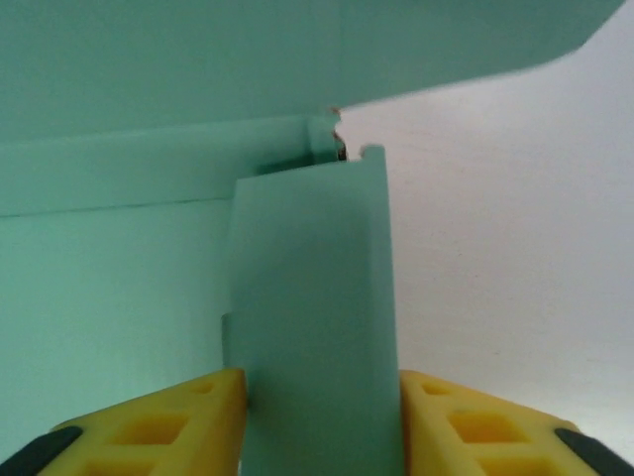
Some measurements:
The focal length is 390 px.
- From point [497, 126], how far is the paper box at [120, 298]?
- 12.6 centimeters or so.
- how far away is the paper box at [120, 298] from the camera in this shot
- Close to 11.8 centimeters.
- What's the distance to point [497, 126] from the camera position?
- That's 11.6 centimeters.
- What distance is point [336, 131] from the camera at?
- The depth is 11.6 centimeters.
